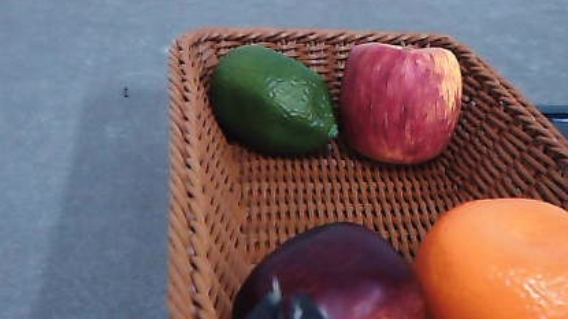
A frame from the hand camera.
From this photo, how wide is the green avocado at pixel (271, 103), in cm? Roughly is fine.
6 cm
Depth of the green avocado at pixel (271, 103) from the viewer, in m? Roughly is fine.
0.35 m
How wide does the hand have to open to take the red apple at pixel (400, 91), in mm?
66 mm
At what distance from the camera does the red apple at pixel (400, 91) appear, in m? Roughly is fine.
0.34 m
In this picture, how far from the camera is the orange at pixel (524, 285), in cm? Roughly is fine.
21 cm
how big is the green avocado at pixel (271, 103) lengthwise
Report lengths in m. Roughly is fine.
0.08 m
